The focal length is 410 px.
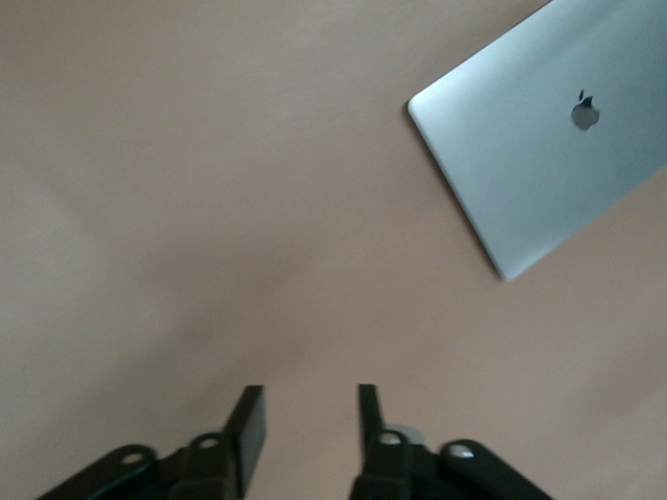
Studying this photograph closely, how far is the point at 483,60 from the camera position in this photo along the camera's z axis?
36.0 centimetres

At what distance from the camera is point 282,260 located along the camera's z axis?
1.194ft

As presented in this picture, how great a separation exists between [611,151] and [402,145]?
0.719ft

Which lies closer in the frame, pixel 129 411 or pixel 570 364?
pixel 129 411

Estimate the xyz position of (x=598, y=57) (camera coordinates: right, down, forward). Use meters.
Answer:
(0.250, -0.188, 0.382)

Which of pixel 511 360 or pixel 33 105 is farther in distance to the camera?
pixel 511 360

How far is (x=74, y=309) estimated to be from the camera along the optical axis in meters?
0.336

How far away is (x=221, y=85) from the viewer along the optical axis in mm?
325

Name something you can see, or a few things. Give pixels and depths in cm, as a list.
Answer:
- laptop [542, 135]: 38.5 cm

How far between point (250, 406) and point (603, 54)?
0.446m

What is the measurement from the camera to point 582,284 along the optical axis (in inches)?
17.11

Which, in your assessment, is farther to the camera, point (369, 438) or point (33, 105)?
point (33, 105)

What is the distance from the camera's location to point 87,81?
1.002 feet

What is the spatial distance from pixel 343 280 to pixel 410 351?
10.4 cm

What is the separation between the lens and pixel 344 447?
41.5cm

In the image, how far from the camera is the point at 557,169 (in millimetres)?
395

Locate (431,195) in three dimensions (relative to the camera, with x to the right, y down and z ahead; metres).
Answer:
(0.090, -0.056, 0.380)

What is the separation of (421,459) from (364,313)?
27.6 centimetres
